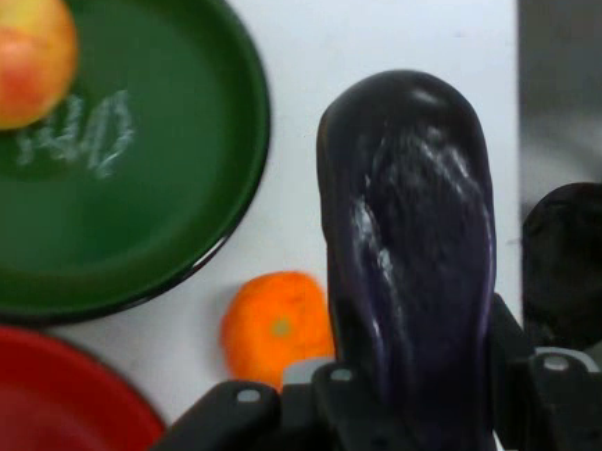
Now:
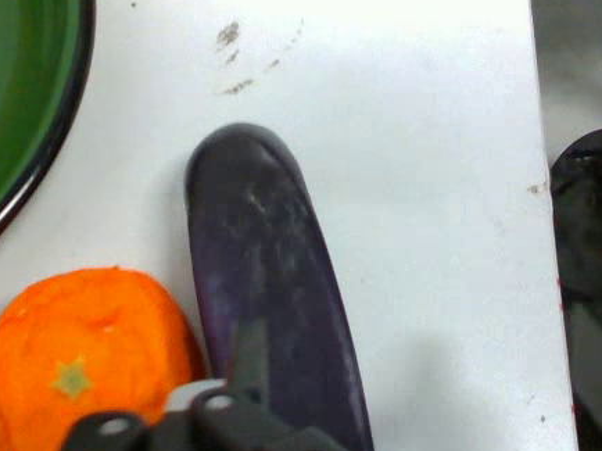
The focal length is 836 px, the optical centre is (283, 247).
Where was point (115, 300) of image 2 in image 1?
[299, 289]
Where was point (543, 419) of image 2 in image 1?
hidden
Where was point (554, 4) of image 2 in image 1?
[544, 74]
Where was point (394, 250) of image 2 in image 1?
hidden
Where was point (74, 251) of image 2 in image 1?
[252, 259]
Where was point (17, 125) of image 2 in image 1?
[231, 186]
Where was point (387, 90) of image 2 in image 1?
hidden
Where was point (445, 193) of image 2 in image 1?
hidden
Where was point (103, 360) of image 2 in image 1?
[294, 319]
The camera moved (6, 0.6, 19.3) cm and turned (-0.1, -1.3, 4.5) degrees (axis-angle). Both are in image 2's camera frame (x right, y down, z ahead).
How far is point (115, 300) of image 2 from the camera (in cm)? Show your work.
Same point in image 1: (299, 289)
Lens distortion: small
Without the rotation = (299, 289) rotated by (0.1, 1.3, -4.5) degrees = (321, 285)
Disparity in x = 321 - 115 = 206 px
Pixels from centre = 321 - 283 = 38 px
Depth = (focal length * move right - pixels from centre * move ahead) / disparity = (836 * 6 - 38 * 19.3) / 206 = (5016 - 733.4) / 206 = 4282.6 / 206 = 20.8 cm
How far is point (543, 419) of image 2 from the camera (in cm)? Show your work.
Same point in image 1: hidden, so can't triangulate
Estimated depth ≈ 26.1 cm
